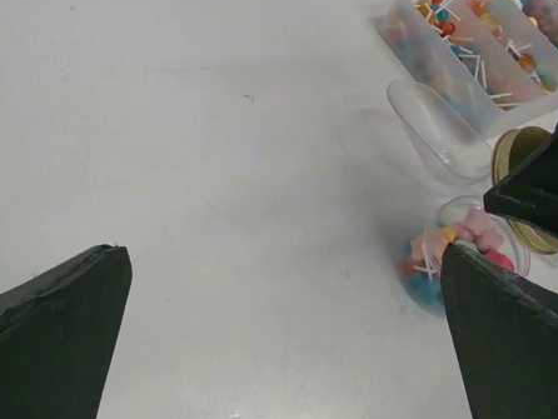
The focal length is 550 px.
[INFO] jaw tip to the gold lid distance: 25 centimetres.
